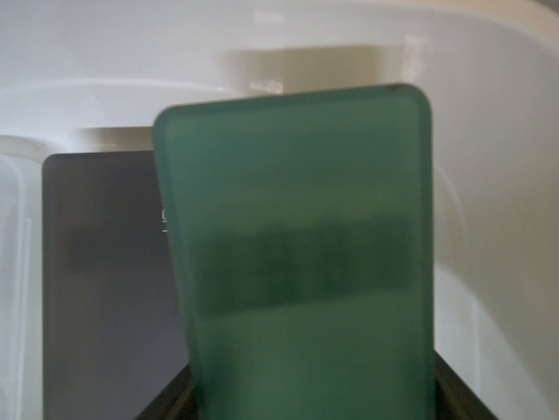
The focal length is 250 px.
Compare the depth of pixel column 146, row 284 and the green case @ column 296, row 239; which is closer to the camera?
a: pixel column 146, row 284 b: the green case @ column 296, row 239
b
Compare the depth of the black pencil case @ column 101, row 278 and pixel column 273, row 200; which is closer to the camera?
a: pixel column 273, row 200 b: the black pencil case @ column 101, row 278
a
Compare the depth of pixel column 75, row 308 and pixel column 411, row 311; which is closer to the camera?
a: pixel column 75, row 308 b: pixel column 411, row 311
b
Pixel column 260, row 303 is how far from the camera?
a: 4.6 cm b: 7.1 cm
b
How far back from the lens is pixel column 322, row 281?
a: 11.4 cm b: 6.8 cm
b
